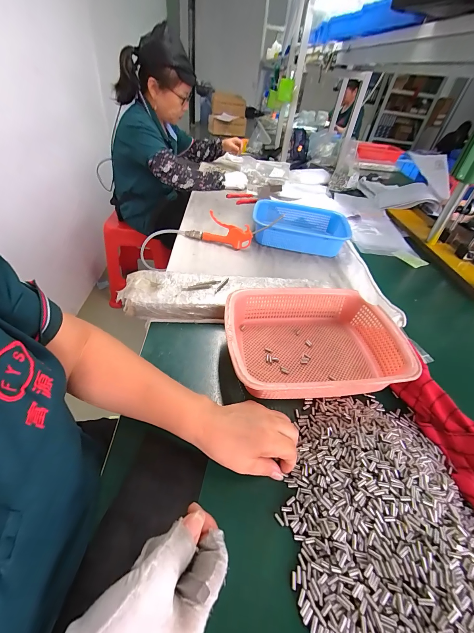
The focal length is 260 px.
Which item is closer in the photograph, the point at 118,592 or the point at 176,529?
the point at 118,592

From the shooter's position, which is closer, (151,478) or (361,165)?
(151,478)

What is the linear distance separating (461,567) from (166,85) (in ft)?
4.455

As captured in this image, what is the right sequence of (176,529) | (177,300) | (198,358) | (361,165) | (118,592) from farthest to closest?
1. (361,165)
2. (177,300)
3. (198,358)
4. (176,529)
5. (118,592)

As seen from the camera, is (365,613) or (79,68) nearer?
(365,613)

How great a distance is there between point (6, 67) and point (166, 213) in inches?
29.21

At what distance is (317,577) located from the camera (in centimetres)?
27.1

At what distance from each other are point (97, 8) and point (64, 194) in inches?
28.04

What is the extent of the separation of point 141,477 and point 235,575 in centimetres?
14.2

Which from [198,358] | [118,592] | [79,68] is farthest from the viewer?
[79,68]

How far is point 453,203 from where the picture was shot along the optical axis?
30.94 inches

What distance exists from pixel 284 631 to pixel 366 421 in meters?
0.248

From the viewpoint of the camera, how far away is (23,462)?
18.7 centimetres

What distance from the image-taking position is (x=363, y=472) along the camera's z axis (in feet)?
1.080

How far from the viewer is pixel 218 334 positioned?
1.675 feet

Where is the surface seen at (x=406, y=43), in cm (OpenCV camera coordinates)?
(34.6, -55.6, 53.9)

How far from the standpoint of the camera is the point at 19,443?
0.612 feet

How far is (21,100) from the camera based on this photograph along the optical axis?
41.61 inches

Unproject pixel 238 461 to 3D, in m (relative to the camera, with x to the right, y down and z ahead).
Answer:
(0.002, 0.167, 0.304)

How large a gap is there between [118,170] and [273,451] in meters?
1.209

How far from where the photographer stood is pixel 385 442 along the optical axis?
1.180 ft

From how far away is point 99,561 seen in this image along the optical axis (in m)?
0.262

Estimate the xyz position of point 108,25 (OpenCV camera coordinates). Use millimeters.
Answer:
(-421, -952, 864)
